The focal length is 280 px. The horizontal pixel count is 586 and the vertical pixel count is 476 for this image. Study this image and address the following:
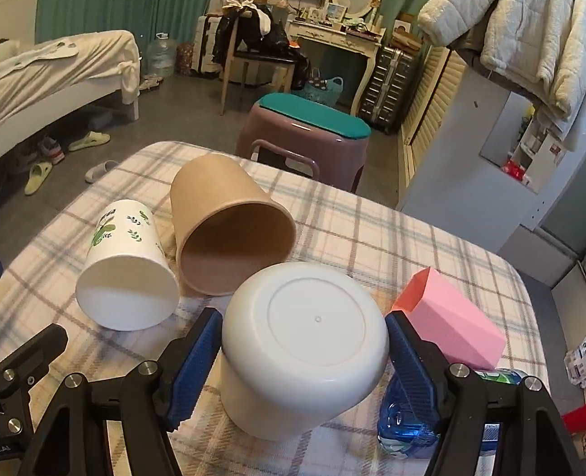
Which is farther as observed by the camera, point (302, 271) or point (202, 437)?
point (202, 437)

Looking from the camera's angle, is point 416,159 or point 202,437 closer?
point 202,437

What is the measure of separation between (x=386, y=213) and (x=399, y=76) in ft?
6.45

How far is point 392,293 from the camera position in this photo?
0.811 feet

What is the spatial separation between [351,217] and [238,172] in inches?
6.12

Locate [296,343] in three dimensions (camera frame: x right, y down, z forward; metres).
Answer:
(0.001, 0.035, 0.089)

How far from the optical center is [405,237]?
0.31 meters

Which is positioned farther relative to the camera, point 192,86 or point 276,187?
point 192,86

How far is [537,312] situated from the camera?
1.00m

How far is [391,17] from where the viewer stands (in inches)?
66.32

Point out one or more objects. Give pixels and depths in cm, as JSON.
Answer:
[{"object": "pink box", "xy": [453, 320], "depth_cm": 16.7}, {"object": "blue bottle", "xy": [408, 429], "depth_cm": 12.2}, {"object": "plain white cup", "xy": [304, 350], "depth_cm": 8.7}, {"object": "plaid tablecloth", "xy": [395, 243], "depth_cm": 29.8}, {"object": "purple stool", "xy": [309, 134], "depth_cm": 61.6}, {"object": "leaf-print cup", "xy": [124, 270], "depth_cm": 14.0}]

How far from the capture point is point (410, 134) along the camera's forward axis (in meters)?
1.66

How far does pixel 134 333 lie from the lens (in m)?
0.17

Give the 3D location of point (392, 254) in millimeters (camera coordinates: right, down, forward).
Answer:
(105, 18, 284)

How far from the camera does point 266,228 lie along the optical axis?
232 mm

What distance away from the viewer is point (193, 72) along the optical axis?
89.24 inches

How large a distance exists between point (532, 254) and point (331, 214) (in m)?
1.50

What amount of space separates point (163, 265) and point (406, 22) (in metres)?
2.58
